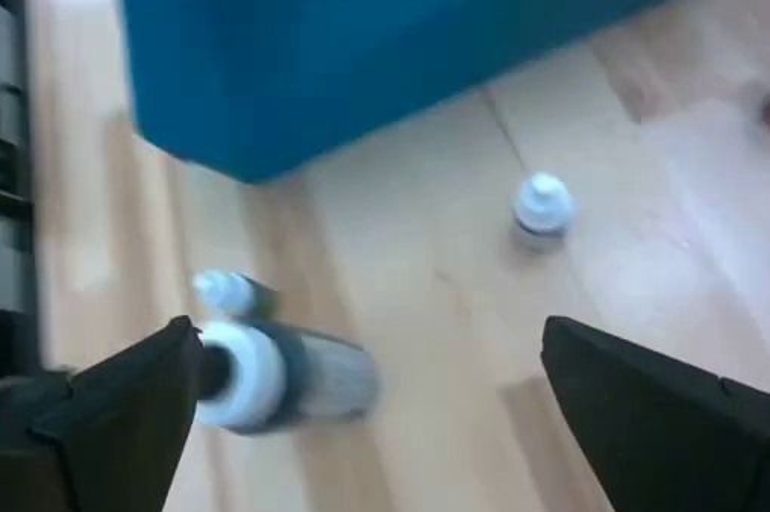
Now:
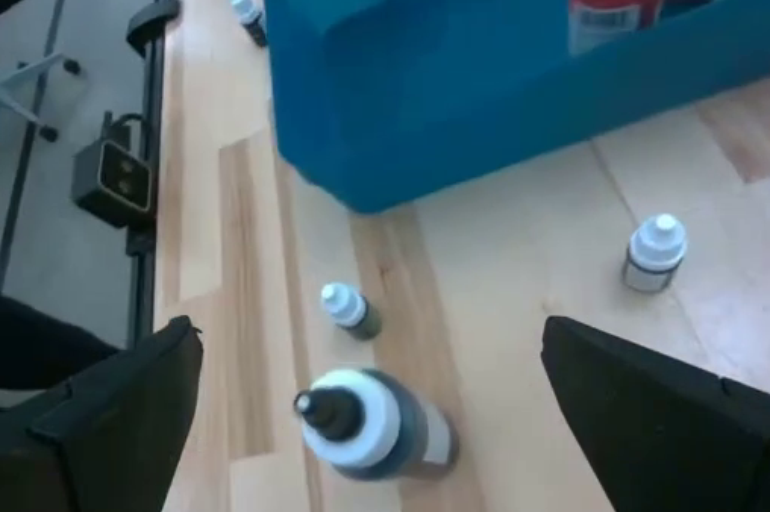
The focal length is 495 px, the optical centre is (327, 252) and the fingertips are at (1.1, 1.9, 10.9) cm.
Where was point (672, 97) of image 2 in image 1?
[561, 33]
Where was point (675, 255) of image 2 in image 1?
[558, 217]
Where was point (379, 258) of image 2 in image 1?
[272, 234]
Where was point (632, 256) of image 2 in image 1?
[520, 219]
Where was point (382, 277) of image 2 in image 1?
[276, 255]
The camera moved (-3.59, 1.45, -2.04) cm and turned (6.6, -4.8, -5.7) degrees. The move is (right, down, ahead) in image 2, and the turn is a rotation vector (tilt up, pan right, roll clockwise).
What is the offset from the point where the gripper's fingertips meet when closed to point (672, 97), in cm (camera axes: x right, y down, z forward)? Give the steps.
Same point in image 1: (561, 33)
Lens distortion: small
Without the rotation = (561, 33) rotated by (-6.6, 4.8, 5.7) degrees = (621, 116)
Disparity in x = 621 - 672 = -51 px
Pixels from centre = 621 - 327 = 294 px
Depth = (focal length * move right - pixels from centre * move ahead) / disparity = (495 * (-3.59) - 294 * (-2.04)) / (-51) = (-1777.05 - (-599.76)) / (-51) = -1177.29 / (-51) = 23.1 cm
Right of the camera ~ 16.3 cm
Down from the camera ~ -7.3 cm
From the fingertips = (right, down, depth) - fingertips = (16.3, -7.3, 23.1) - (1.1, 1.9, 10.9) = (15.2, -9.2, 12.2) cm
Between the fingers? no
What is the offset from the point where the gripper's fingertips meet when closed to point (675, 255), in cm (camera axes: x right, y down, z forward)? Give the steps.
Same point in image 1: (558, 217)
Lens distortion: small
Without the rotation = (558, 217) rotated by (-6.6, 4.8, 5.7) degrees = (611, 300)
Disparity in x = 611 - 675 = -64 px
Pixels from centre = 611 - 327 = 284 px
Depth = (focal length * move right - pixels from centre * move ahead) / disparity = (495 * (-3.59) - 284 * (-2.04)) / (-64) = (-1777.05 - (-579.36)) / (-64) = -1197.69 / (-64) = 18.7 cm
Right of the camera ~ 13.3 cm
Down from the camera ~ 0.1 cm
From the fingertips = (right, down, depth) - fingertips = (13.3, 0.1, 18.7) - (1.1, 1.9, 10.9) = (12.2, -1.8, 7.8) cm
Between the fingers? no
